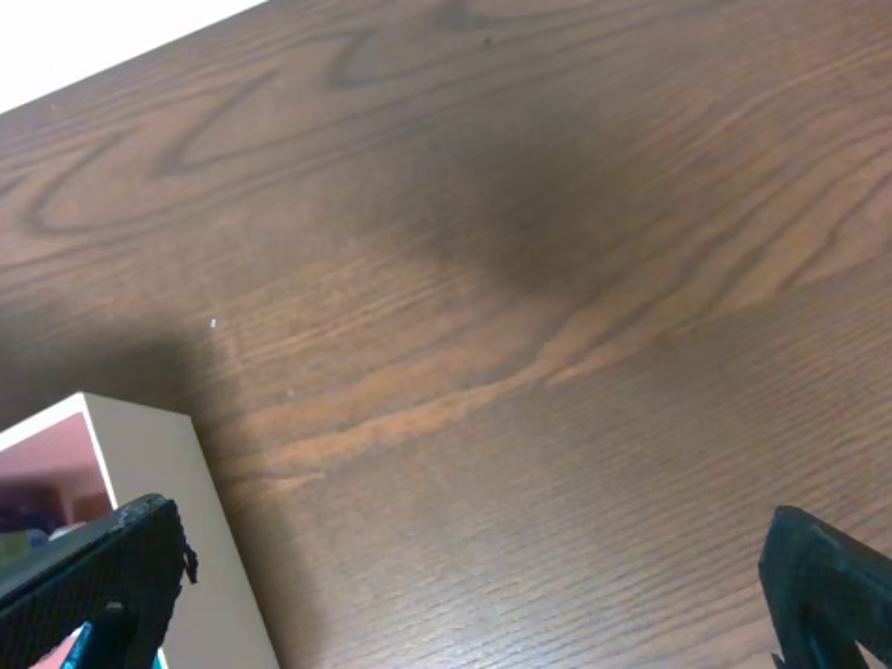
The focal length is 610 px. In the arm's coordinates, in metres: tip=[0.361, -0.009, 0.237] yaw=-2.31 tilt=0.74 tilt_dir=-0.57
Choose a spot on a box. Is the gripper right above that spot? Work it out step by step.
Box: at (104, 448)
Spot straight below the gripper: (534, 529)
Error right in the picture ≈ -0.194 m
Error up in the picture ≈ 0.034 m
Picture right, in the arm's axes = (cos(yaw), sin(yaw)) = (cos(-2.31), sin(-2.31)) = (-0.674, -0.739)
Picture up, in the arm's axes = (-sin(yaw), cos(yaw)) = (0.739, -0.674)
Move = error right · picture right + error up · picture up = -0.194 · (-0.674, -0.739) + 0.034 · (0.739, -0.674) = (0.156, 0.120) m
Goal = tip + move = (0.361, -0.009) + (0.156, 0.120) = (0.517, 0.111) m
Length of the move = √(0.156² + 0.120²) = 0.197 m
Lined up (within 0.02 m)? 0.197 ≥ 0.02, so no
